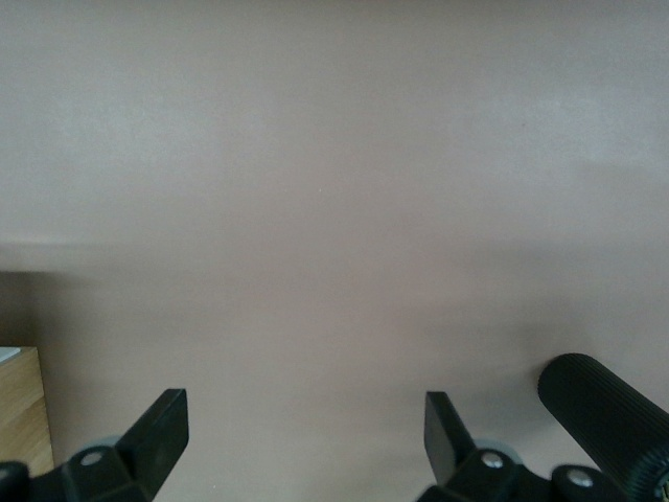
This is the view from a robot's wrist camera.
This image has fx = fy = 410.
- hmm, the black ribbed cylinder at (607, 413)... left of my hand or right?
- Should be right.
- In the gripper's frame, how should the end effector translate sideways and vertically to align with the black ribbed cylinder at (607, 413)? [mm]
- Go 316 mm right and 152 mm down.
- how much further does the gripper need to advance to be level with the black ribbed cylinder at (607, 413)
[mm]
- Estimated 265 mm.
